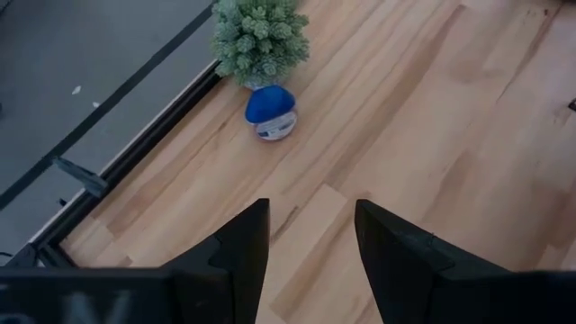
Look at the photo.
Direction to move the gripper sideways, away from the plant: right.
In the image, the sideways direction toward the blue bottle for the gripper is left.
the on-screen vertical direction for getting the blue bottle to the plant is up
